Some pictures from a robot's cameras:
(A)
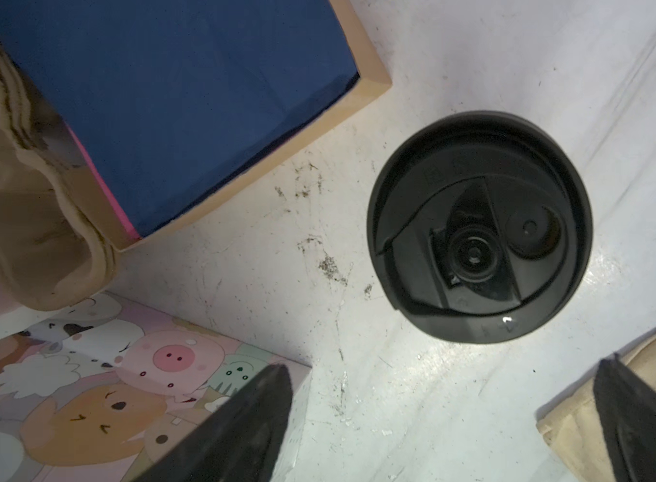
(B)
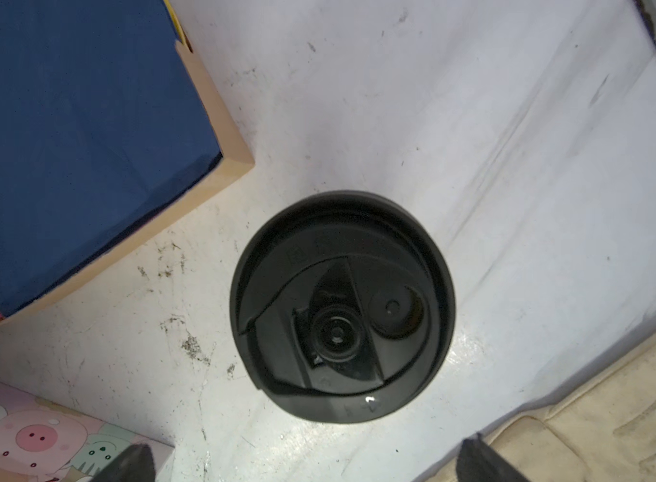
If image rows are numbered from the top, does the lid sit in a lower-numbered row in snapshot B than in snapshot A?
No

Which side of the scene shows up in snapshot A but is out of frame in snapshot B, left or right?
Left

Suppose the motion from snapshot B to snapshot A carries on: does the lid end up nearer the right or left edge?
Right

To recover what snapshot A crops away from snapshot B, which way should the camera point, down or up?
Up

